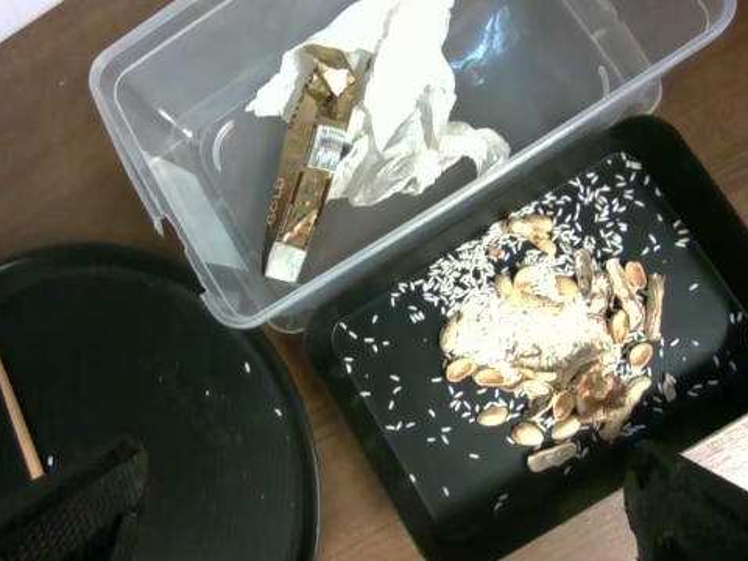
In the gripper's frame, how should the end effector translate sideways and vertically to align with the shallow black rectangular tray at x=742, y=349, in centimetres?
Right: 23.3 centimetres, then down: 10.7 centimetres.
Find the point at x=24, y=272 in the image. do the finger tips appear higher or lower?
Lower.
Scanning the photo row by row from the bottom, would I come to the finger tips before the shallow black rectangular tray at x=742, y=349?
Yes.
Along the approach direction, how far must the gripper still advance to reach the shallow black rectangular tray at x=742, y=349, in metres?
Approximately 0.209 metres.
